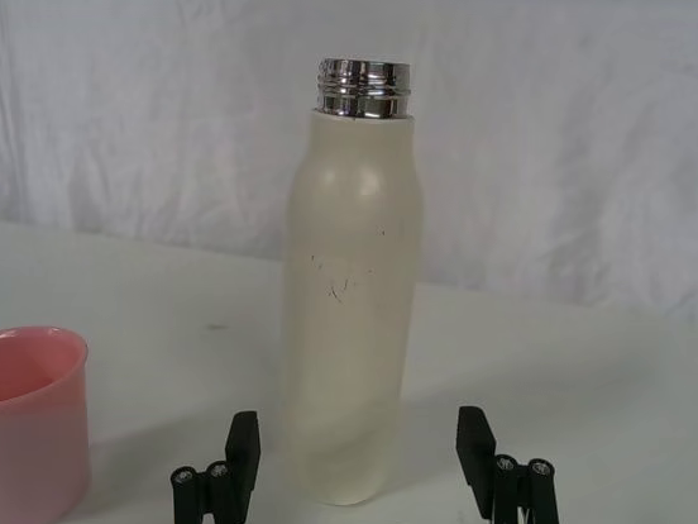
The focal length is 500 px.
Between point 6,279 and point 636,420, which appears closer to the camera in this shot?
point 636,420

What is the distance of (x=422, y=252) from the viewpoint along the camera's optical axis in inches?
24.20

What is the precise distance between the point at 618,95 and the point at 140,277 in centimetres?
53.3

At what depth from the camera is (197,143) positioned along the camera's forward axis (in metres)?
0.62

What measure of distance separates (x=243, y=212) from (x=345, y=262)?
453 mm

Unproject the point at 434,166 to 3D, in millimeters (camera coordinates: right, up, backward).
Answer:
(98, 110, -574)

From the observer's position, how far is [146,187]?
25.89 inches

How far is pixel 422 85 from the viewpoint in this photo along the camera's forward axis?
54.4 cm

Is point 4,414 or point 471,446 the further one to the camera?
point 4,414

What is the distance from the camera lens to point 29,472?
0.746 feet

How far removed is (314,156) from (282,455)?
189mm

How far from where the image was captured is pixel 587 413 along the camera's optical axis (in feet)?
1.19

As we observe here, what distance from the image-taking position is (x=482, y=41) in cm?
52.0

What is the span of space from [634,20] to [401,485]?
48.5 cm

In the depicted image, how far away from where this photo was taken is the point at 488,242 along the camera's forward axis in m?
0.59

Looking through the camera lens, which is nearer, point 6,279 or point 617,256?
point 6,279

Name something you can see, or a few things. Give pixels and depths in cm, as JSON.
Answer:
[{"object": "thermos", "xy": [352, 294], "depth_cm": 22.0}]

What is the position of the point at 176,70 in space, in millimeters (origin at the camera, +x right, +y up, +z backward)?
(-208, 231, -592)
